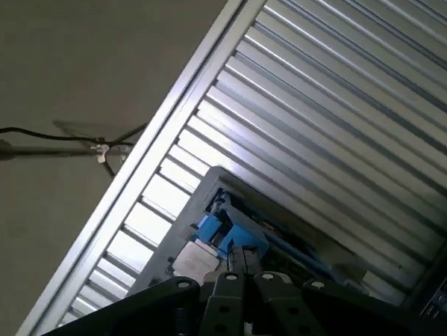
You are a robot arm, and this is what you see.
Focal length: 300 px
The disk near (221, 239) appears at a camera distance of 18.8cm.
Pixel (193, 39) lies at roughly 103.6cm from the camera.
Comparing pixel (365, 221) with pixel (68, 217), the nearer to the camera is pixel (365, 221).
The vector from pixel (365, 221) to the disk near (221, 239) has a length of 22.4cm.
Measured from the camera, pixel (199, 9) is 103.4cm away.
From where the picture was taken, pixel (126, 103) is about 104.7cm away.
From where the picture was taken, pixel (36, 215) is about 111.5cm away.
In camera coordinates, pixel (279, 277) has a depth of 11.6cm.
